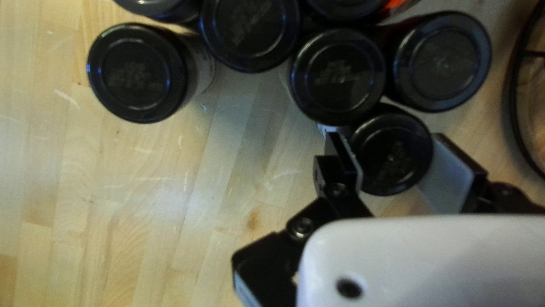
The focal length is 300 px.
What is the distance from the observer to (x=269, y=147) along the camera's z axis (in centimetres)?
25.7

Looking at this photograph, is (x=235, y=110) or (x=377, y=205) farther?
(x=377, y=205)

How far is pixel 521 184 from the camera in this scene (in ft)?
0.892

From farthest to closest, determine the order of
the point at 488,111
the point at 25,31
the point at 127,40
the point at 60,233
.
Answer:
the point at 60,233
the point at 488,111
the point at 25,31
the point at 127,40

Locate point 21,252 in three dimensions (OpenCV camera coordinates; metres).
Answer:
(-0.234, 0.099, 0.284)

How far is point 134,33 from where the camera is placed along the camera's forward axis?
0.125 m

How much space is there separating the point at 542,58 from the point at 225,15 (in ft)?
0.757

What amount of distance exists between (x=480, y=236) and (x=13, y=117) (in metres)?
0.316

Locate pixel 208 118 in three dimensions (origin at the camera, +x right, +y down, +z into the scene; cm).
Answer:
(-4.8, -2.5, 24.8)

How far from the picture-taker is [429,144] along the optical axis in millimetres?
146

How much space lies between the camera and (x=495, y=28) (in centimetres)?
22.9

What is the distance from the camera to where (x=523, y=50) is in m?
0.213

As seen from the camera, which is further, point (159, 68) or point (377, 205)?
point (377, 205)

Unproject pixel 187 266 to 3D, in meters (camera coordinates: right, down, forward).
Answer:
(-0.078, 0.116, 0.293)

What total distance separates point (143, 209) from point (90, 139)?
0.248 feet

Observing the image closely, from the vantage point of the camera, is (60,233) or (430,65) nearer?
(430,65)

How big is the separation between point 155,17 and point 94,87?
4.1cm

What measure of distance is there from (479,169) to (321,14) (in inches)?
3.70

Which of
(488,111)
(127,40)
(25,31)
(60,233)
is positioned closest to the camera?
(127,40)

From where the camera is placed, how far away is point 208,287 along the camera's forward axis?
0.990 ft

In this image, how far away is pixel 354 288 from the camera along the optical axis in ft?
0.238

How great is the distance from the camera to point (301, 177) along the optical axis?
26.6 centimetres

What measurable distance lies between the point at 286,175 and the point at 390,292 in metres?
0.197
